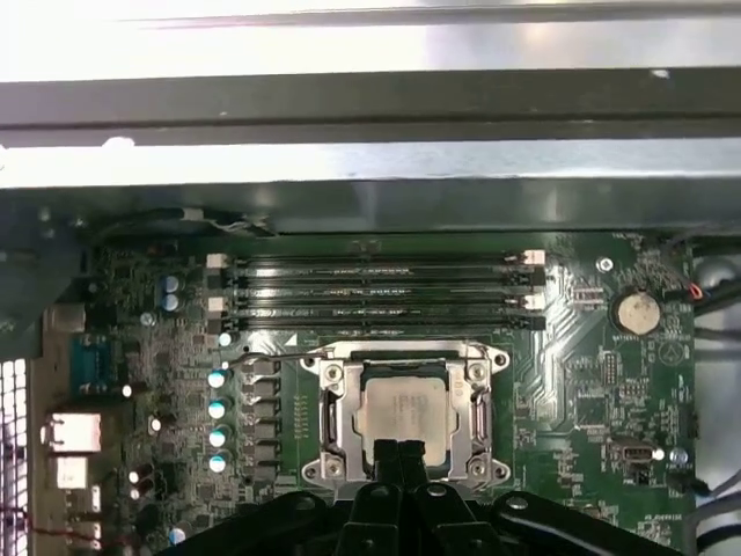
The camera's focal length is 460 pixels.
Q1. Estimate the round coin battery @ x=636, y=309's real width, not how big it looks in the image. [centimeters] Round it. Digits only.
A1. 2

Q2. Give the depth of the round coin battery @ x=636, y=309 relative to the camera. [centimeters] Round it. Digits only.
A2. 22

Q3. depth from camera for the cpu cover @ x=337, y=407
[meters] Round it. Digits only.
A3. 0.22

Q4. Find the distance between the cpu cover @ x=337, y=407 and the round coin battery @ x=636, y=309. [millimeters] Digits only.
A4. 151

